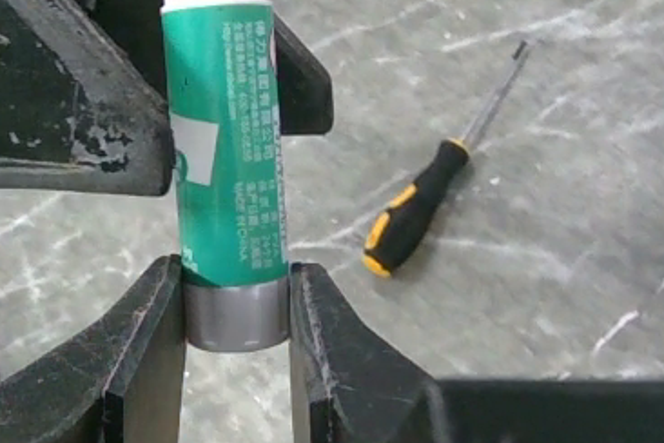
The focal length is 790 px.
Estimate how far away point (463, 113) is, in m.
0.458
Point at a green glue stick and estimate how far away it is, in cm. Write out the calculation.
Position in the image: (218, 20)
Edges: (174, 128), (278, 120)
Apparent size = √((278 − 174)² + (128 − 120)²) = 104 px
True size ≈ 1.8 cm
Depth = focal length × true size ÷ apparent size = 790 × 1.8 ÷ 104 = 13.7 cm
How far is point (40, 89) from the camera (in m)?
0.132
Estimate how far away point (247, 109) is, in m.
0.132
